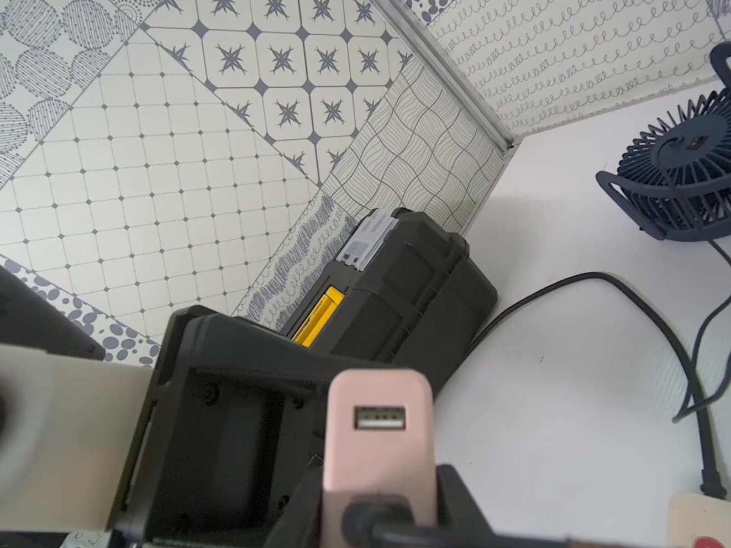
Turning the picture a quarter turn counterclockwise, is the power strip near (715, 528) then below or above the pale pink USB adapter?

Above.

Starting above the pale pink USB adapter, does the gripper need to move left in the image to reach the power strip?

No.

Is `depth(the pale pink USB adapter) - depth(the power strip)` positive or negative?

Negative.

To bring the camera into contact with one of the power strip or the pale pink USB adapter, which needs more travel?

The power strip.

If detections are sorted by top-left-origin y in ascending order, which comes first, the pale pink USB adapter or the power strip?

The pale pink USB adapter.

